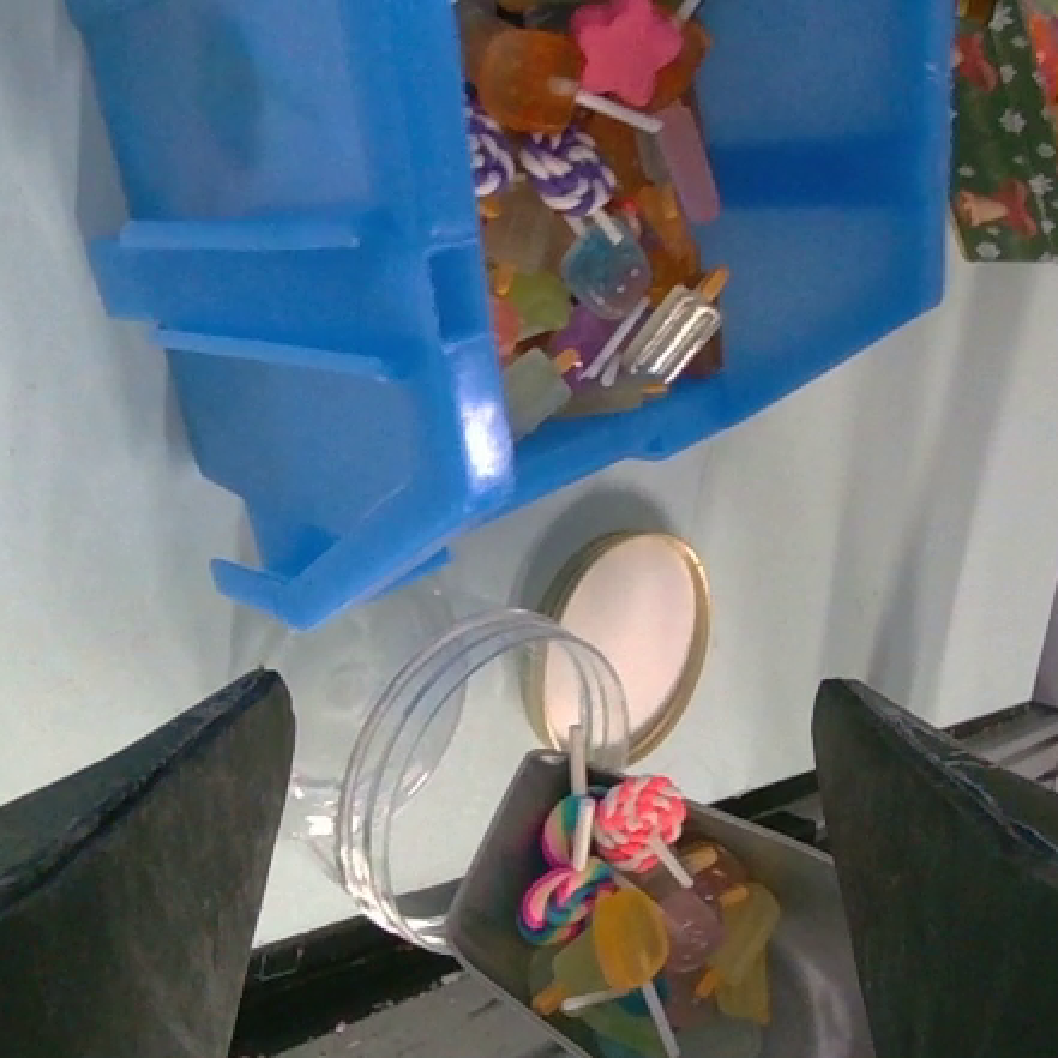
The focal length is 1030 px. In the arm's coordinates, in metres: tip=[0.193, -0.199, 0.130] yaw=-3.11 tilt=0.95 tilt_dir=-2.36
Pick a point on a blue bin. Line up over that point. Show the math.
Blue bin: pixel (298, 269)
Spot straight below the gripper: (300, 602)
Gap right in the image: about -0.008 m
Gap up in the image: about 0.060 m
Image right, in the arm's axes = (cos(yaw), sin(yaw)) = (cos(-3.11), sin(-3.11)) = (-1.000, -0.032)
Image up, in the arm's axes = (-sin(yaw), cos(yaw)) = (0.032, -1.000)
Move = gap right * image right + gap up * image up = -0.008 * (-1.000, -0.032) + 0.060 * (0.032, -1.000) = (0.010, -0.060) m
Goal = tip + move = (0.193, -0.199) + (0.010, -0.060) = (0.203, -0.259) m
Length of the move = sqrt(0.010^2 + (-0.060)^2) = 0.061 m
Lined up to begin with (within 0.02 m)? 0.061 >= 0.02, so no
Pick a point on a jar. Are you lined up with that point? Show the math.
Jar: pixel (404, 677)
Spot straight below the gripper: (300, 602)
Gap right in the image: about 0.032 m
Gap up in the image: about -0.028 m
Image right, in the arm's axes = (cos(yaw), sin(yaw)) = (cos(-3.11), sin(-3.11)) = (-1.000, -0.032)
Image up, in the arm's axes = (-sin(yaw), cos(yaw)) = (0.032, -1.000)
Move = gap right * image right + gap up * image up = 0.032 * (-1.000, -0.032) + (-0.028) * (0.032, -1.000) = (-0.033, 0.027) m
Goal = tip + move = (0.193, -0.199) + (-0.033, 0.027) = (0.160, -0.172) m
Length of the move = sqrt((-0.033)^2 + 0.027^2) = 0.043 m
Lined up (within 0.02 m)? 0.043 >= 0.02, so no
